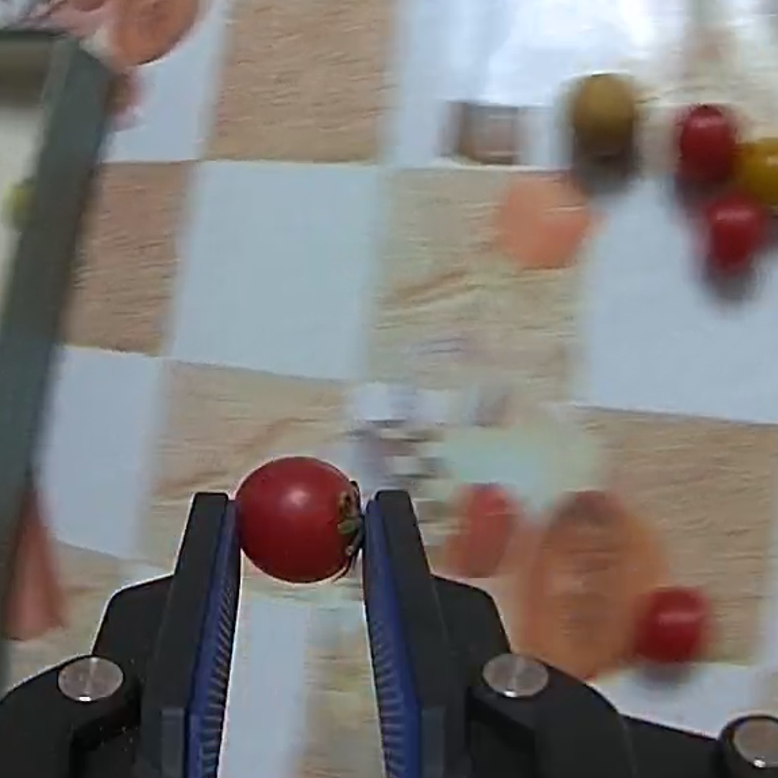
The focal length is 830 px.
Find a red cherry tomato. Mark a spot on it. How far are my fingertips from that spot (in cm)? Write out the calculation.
Where the fingertips would meet: at (303, 541), depth ≈ 12.9 cm
Red cherry tomato: at (297, 517), depth ≈ 12.1 cm
Ahead = object depth - fingertip depth = 12.1 - 12.9 = -0.8 cm
Right of the fingertips ≈ -0.1 cm
Down from the fingertips ≈ -0.6 cm
Straight-line distance = sqrt(ahead^2 + right^2 + down^2) = sqrt((-0.8)^2 + (-0.1)^2 + (-0.6)^2) = 1.0 cm
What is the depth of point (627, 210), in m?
0.224
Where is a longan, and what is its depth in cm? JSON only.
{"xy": [601, 111], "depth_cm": 21.2}
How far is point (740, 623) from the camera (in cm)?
19.1
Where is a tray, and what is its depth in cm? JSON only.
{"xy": [27, 254], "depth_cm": 25.9}
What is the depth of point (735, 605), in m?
0.192
